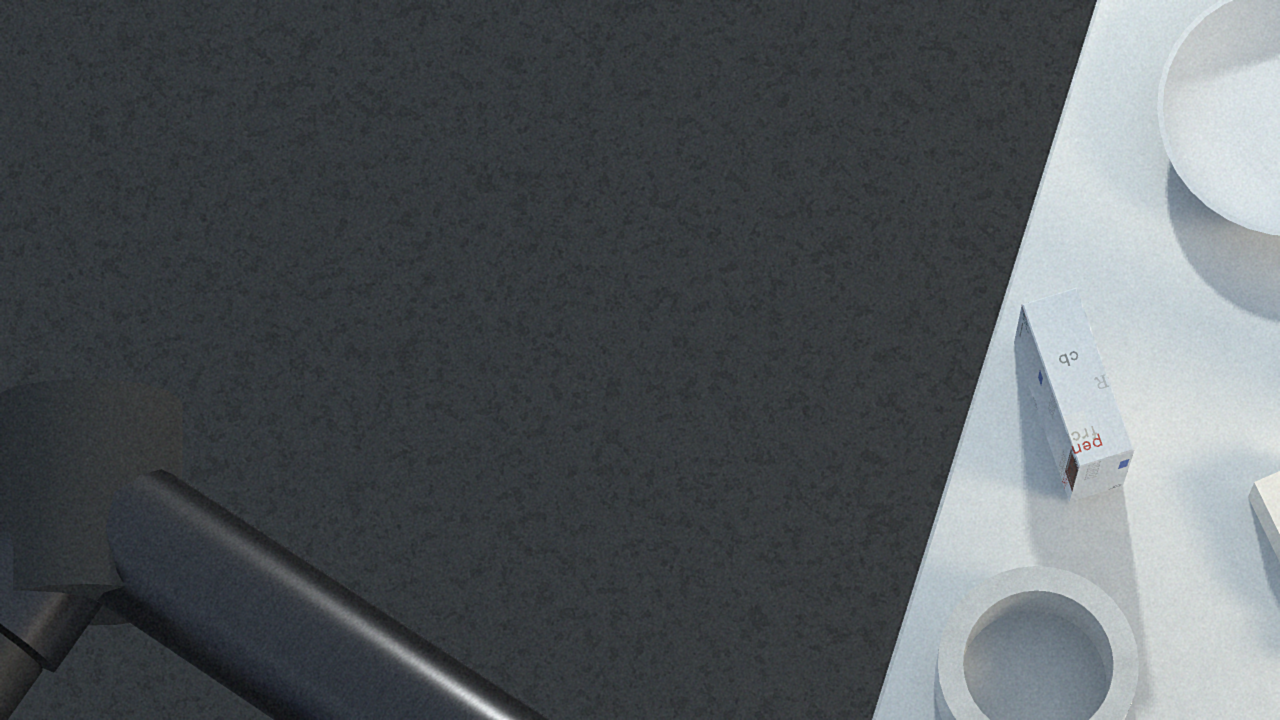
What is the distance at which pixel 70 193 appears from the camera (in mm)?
3528

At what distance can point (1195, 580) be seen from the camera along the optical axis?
2465 millimetres

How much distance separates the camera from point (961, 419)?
3.47m

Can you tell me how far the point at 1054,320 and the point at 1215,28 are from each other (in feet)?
0.67

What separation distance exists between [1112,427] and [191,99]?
1292mm

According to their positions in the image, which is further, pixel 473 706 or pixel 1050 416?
pixel 1050 416

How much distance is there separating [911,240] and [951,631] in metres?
1.12

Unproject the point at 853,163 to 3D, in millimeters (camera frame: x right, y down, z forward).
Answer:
(158, -145, 3521)

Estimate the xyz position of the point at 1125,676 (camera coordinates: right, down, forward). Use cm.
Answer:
(24.5, 16.0, 240.3)

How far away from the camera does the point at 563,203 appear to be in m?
3.52

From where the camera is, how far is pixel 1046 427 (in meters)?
2.48

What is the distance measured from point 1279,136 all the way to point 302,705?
72.1 cm

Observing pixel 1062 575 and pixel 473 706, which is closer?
pixel 473 706

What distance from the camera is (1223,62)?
253.0 centimetres

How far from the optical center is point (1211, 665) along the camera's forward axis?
8.047 feet

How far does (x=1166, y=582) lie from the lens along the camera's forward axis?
2465 millimetres

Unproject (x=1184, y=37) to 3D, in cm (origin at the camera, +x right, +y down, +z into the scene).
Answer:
(28.7, -17.0, 251.0)

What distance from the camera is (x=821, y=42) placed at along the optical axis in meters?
3.55

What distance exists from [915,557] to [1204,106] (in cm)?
96.2

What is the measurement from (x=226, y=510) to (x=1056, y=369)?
49.8cm
